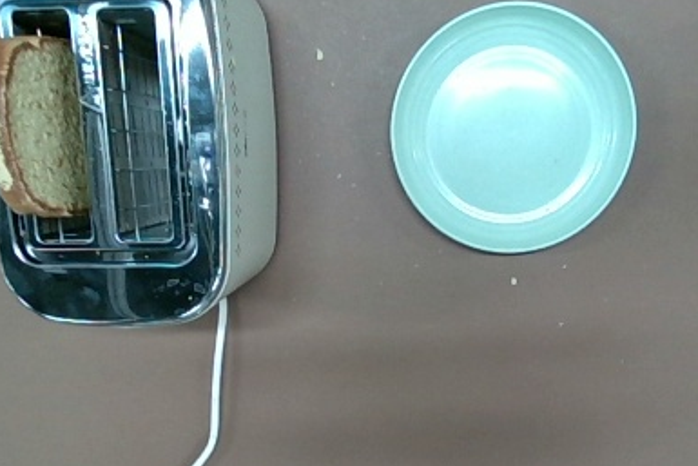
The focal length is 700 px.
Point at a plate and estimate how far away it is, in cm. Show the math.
Location: (513, 118)
Endpoints: (513, 2), (513, 252)
Size in the image = 252 − 2 = 250 px
Actual size ≈ 19.9 cm
Distance from the camera = focal length × actual size ÷ size in the image = 700 × 19.9 ÷ 250 = 55.7 cm
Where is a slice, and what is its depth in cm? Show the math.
Location: (26, 73)
Endpoints: (20, 37), (43, 217)
Size in the image = √((43 − 20)² + (217 − 37)²) = 181 px
Actual size ≈ 10.1 cm
Distance from the camera = focal length × actual size ÷ size in the image = 700 × 10.1 ÷ 181 = 39.1 cm
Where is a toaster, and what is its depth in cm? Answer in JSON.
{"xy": [167, 33], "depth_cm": 41.2}
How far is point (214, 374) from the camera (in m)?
0.65
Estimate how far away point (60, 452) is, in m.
0.68
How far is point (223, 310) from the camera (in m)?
0.63
